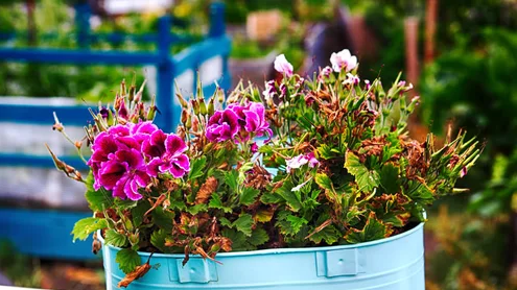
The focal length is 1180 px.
How far are the spot at [362, 208] and the geranium plant at pixel [262, 169] from each other? Measure in centimetres. Write numbers in words.
fourteen centimetres
Quick one: depth of the potted plant at pixel [267, 222]? Measure in centimetres. Write numbers in words.
one hundred fifty-two centimetres
In this picture, how far from the camera is the geranium plant at pixel [262, 169]? Measure in centimetres. Write numbers in words.
one hundred fifty centimetres
Give me the depth of the magenta flower cluster at pixel [136, 158]. Measure in centimetres. Write numbers in words.
one hundred thirty-nine centimetres
Does the spot at [288, 223] lie beyond 200 centimetres of the camera?
no
Does the gap between the lens and the spot at [368, 213] exceed 310 centimetres?
no
